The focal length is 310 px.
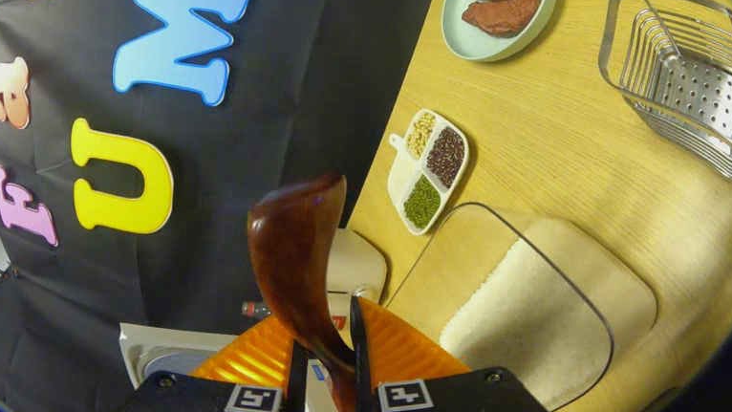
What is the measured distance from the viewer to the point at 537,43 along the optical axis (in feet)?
0.787

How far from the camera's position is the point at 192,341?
32.5 centimetres

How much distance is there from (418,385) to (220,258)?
779 mm

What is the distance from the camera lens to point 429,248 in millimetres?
397

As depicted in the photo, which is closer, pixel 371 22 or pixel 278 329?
pixel 278 329

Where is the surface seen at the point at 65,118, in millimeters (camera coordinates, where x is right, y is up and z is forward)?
(-738, 222, 457)

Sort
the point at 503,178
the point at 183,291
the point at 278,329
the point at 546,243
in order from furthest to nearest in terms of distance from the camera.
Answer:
1. the point at 183,291
2. the point at 503,178
3. the point at 546,243
4. the point at 278,329

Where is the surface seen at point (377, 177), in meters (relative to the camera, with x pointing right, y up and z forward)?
(0.023, 0.061, 0.587)

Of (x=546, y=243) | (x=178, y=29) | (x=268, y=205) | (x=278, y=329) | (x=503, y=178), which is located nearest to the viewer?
(x=268, y=205)

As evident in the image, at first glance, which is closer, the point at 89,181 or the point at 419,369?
the point at 419,369

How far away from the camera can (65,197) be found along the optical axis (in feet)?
1.792

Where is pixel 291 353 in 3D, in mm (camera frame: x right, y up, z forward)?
(-24, -61, 98)

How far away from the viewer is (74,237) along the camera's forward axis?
60.3cm

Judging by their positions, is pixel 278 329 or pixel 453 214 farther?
pixel 453 214

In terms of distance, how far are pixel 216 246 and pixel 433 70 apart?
0.671 m

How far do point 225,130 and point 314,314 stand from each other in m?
0.603

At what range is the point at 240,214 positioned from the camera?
69.0 cm

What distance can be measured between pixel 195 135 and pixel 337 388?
637mm

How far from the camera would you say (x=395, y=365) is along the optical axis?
9.2 centimetres

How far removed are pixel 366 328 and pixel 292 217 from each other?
0.070 meters

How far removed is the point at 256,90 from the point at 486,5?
46.5cm

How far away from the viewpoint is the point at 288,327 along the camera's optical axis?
9.7 cm

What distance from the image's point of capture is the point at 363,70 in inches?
22.06
